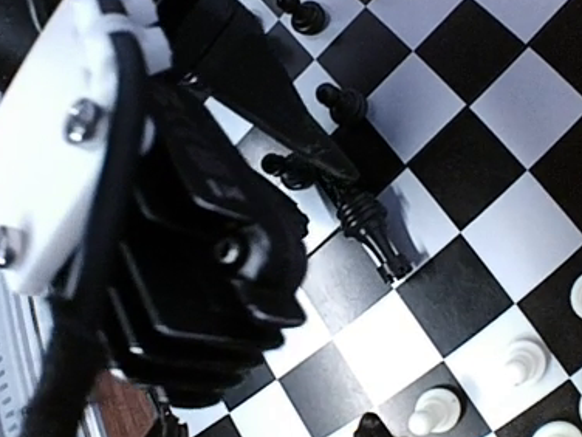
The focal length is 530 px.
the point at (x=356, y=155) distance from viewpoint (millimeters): 202
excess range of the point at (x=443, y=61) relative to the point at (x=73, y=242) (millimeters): 117
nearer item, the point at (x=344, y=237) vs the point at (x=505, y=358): point at (x=505, y=358)
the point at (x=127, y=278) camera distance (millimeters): 60
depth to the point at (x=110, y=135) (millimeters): 62
